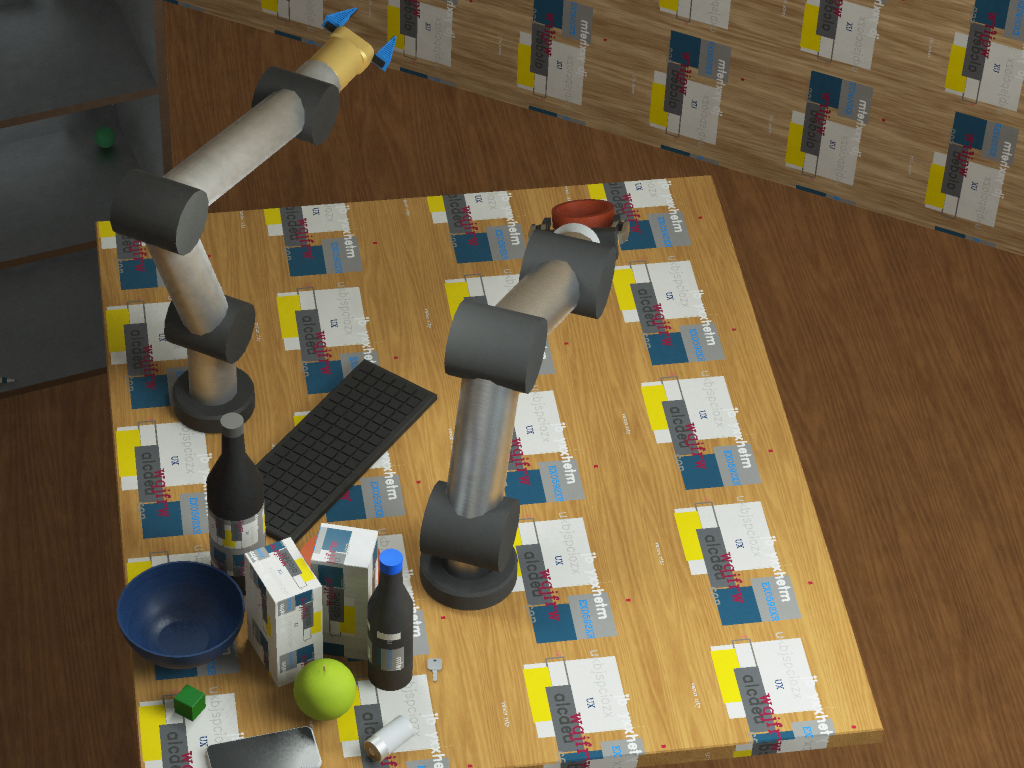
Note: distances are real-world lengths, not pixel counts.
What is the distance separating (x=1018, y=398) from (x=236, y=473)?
2.170 meters

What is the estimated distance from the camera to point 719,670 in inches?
155.87

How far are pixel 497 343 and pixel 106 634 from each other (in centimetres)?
152.4

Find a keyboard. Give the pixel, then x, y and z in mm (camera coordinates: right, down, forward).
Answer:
[336, 446], at (-250, 89, 4210)

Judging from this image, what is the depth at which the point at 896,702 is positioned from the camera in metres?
5.056

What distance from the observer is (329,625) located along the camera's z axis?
391.2cm

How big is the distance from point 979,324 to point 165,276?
7.334 feet

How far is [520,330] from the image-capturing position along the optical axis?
12.583 ft

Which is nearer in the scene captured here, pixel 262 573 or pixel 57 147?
pixel 262 573

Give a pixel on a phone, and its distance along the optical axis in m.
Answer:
(267, 751), 3.825 m

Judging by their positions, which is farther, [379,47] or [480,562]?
[379,47]

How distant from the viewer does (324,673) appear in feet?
12.580

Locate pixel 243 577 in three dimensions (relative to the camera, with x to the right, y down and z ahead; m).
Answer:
(-0.364, 0.262, 4.000)

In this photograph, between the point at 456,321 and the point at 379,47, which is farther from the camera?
the point at 379,47

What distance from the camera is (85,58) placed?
519.3 cm

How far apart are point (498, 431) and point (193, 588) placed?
0.475 meters

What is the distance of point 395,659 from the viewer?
3870 millimetres

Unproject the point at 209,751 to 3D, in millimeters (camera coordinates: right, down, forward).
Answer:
(-392, 476, 3822)

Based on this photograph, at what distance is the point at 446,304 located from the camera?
4.454m
